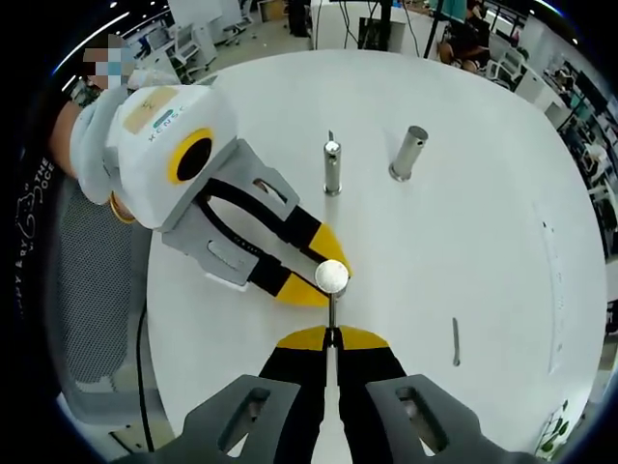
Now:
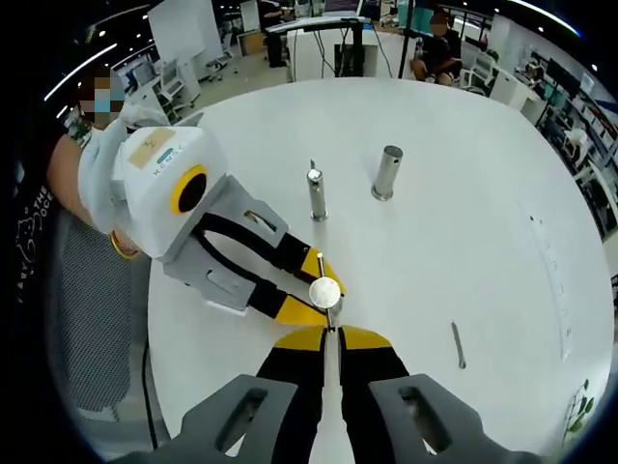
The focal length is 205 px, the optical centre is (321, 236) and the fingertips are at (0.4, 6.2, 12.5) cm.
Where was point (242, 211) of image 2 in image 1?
[252, 178]
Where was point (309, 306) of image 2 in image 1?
[313, 287]
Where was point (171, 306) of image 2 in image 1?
[171, 274]
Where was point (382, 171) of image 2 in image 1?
[404, 151]
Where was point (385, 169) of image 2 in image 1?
[407, 150]
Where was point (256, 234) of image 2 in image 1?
[264, 205]
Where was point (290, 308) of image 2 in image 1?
[292, 287]
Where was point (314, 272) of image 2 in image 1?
[322, 250]
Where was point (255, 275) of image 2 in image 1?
[258, 249]
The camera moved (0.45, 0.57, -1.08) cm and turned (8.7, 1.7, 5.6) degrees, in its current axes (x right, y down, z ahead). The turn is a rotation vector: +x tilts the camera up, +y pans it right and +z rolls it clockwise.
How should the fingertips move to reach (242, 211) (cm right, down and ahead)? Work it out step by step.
Match in image 1: (252, 178)
Lens distortion: small
With the camera's turn undone = (252, 178) rotated by (-8.7, -1.7, -5.6) degrees = (243, 217)
Shift in y = 217 - 211 = 6 px, too small to triangulate
Depth ≈ 13.5 cm
Right of the camera ≈ -5.5 cm
Down from the camera ≈ -1.8 cm
From the fingertips = (right, down, depth) - fingertips = (-5.5, -1.8, 13.5) - (0.4, 6.2, 12.5) = (-5.9, -8.0, 1.0) cm
Between the fingers? no
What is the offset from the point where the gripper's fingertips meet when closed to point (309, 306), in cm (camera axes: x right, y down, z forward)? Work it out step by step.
Match in image 1: (313, 287)
Lens distortion: too large to triangulate
Depth ≈ 13.6 cm
Right of the camera ≈ -0.8 cm
Down from the camera ≈ 4.9 cm
From the fingertips = (right, down, depth) - fingertips = (-0.8, 4.9, 13.6) - (0.4, 6.2, 12.5) = (-1.2, -1.3, 1.1) cm
Between the fingers? maybe
